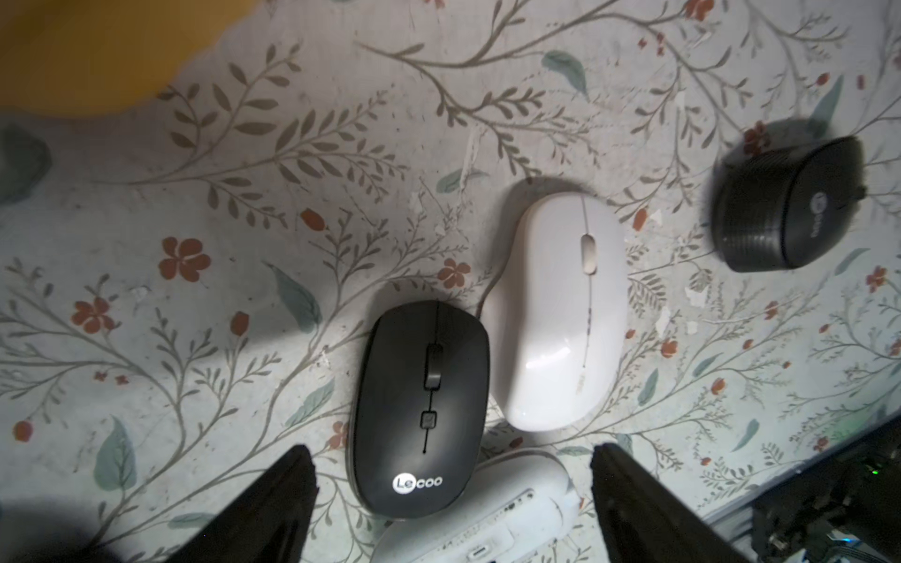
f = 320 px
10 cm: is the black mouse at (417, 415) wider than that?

No

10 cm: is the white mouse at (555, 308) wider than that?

No

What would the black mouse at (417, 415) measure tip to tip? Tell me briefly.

My estimate is 8.7 cm.

